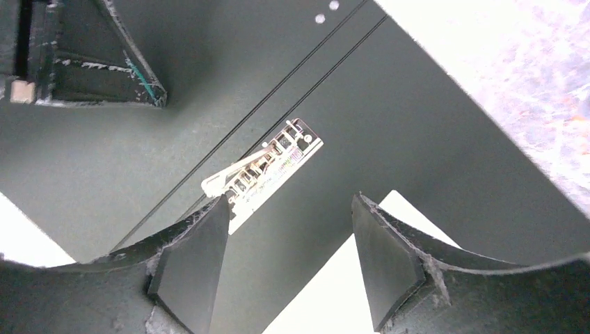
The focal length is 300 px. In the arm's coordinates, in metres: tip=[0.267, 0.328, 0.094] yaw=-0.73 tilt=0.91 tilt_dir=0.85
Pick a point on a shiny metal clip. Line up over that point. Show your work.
Shiny metal clip: pixel (264, 167)
Going straight down, the gripper lands at: (292, 192)
Error right in the image ≈ -0.021 m
Error up in the image ≈ 0.020 m
Image right, in the arm's axes = (cos(yaw), sin(yaw)) = (cos(-0.73), sin(-0.73)) = (0.745, -0.667)
Image up, in the arm's axes = (-sin(yaw), cos(yaw)) = (0.667, 0.745)
Move = error right × image right + error up × image up = -0.021 × (0.745, -0.667) + 0.020 × (0.667, 0.745) = (-0.002, 0.029) m
New position = tip + move = (0.267, 0.328) + (-0.002, 0.029) = (0.265, 0.357) m
Length of the move = √((-0.002)² + 0.029²) = 0.029 m
Lined up to begin with (within 0.02 m)? 0.029 ≥ 0.02, so no
